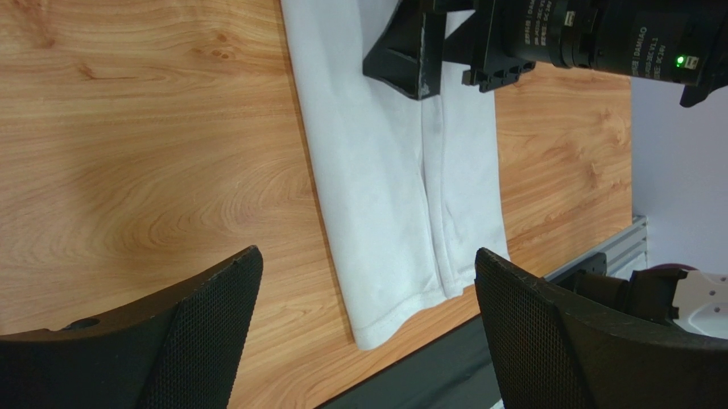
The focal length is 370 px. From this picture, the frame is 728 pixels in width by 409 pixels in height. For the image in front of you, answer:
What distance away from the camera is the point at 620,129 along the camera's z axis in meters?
0.616

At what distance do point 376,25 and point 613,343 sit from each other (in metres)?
0.290

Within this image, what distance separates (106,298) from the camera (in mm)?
207

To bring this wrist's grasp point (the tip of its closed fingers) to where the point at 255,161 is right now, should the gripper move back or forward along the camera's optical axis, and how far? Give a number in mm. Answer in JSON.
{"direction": "forward", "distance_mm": 105}

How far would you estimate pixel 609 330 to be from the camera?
0.070m

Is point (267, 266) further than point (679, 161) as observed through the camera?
No

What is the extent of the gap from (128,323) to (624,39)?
233 mm

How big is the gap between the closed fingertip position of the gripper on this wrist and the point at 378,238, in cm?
17.2

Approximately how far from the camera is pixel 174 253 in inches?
8.95

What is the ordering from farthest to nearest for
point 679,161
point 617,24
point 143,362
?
point 679,161 > point 617,24 > point 143,362

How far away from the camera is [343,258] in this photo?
0.296 meters

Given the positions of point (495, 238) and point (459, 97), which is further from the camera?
point (495, 238)

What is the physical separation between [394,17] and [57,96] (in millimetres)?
199

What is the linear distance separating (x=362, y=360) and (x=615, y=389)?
28.0 centimetres

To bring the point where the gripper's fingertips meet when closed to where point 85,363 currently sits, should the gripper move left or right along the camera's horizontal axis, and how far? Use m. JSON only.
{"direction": "left", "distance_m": 0.043}

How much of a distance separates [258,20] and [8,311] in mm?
219

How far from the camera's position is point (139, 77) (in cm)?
21.0

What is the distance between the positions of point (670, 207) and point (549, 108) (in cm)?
41.2

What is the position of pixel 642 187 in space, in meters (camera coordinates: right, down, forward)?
(0.530, -0.041, 0.707)

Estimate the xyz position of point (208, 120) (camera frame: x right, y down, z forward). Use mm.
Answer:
(-102, -56, 234)

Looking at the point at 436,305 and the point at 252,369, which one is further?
the point at 436,305

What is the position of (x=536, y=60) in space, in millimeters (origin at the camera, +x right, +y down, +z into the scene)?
(103, -92, 227)

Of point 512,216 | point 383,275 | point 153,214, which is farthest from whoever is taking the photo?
point 512,216

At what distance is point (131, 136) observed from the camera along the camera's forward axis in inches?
8.26

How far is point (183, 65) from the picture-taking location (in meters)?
0.224

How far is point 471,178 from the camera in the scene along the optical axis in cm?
38.9

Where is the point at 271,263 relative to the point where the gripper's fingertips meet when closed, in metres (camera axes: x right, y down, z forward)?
(-0.069, 0.021, 0.116)
